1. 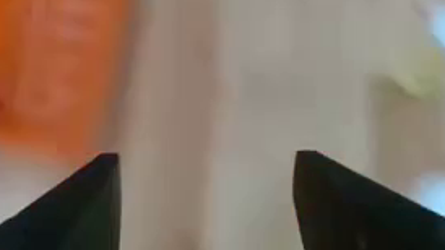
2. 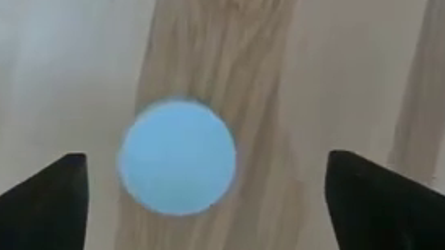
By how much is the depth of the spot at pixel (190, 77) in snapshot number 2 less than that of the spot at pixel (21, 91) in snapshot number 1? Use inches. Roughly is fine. 4 in
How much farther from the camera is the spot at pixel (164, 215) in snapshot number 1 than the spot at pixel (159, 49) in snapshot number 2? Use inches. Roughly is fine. 4 in
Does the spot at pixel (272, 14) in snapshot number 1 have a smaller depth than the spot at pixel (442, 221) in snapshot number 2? No
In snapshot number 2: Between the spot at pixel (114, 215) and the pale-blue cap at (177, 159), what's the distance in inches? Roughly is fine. About 3 in
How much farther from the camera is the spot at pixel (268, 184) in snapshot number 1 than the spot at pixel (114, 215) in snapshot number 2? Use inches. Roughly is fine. 4 in
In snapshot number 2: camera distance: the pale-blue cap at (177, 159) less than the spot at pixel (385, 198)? No
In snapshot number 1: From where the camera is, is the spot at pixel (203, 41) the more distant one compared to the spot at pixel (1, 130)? Yes
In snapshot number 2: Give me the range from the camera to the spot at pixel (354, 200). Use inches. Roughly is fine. About 4 in
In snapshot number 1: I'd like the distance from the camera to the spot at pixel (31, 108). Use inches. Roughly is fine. About 11 in
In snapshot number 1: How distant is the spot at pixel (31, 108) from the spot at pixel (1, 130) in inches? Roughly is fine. About 1 in
